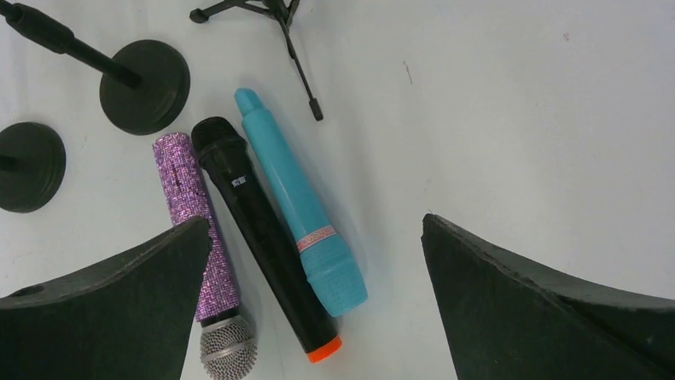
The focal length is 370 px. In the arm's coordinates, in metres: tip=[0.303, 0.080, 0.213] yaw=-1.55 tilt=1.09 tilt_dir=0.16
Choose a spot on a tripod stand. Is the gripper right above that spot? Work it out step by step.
Tripod stand: at (280, 2)
Spot straight below the gripper: (372, 239)
Gap right in the image ≈ -0.069 m
Gap up in the image ≈ 0.210 m
Image right, in the arm's axes = (cos(yaw), sin(yaw)) = (cos(-1.55), sin(-1.55)) = (0.021, -1.000)
Image up, in the arm's axes = (-sin(yaw), cos(yaw)) = (1.000, 0.021)
Move = gap right · image right + gap up · image up = -0.069 · (0.021, -1.000) + 0.210 · (1.000, 0.021) = (0.209, 0.073) m
Goal = tip + move = (0.303, 0.080) + (0.209, 0.073) = (0.512, 0.153) m
Distance to move = √(0.209² + 0.073²) = 0.221 m
Lined up (within 0.02 m)? 0.221 ≥ 0.02, so no
